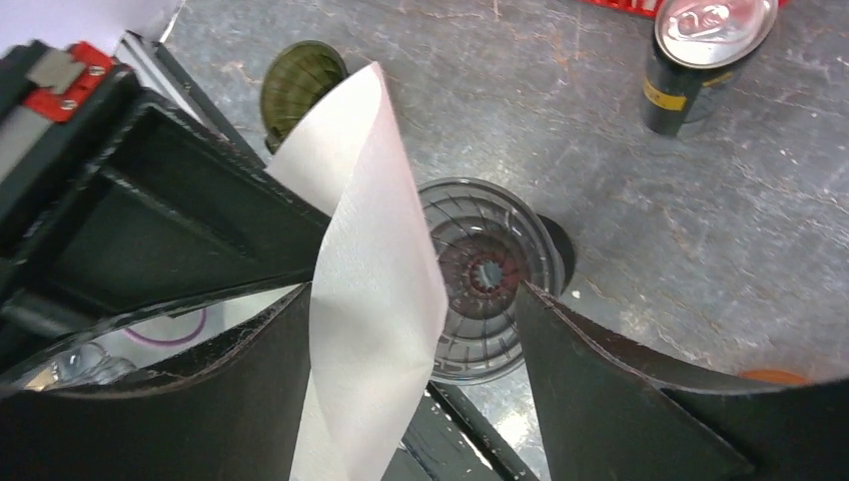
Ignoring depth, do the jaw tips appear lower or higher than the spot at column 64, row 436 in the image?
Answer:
Higher
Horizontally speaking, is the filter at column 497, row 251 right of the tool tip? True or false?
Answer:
True
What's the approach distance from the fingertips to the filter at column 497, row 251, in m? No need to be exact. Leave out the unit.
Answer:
0.08
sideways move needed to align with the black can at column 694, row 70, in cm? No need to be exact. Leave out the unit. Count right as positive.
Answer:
+15
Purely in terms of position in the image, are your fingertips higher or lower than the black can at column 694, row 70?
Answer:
Lower
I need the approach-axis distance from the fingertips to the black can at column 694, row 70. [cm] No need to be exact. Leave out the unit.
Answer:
14
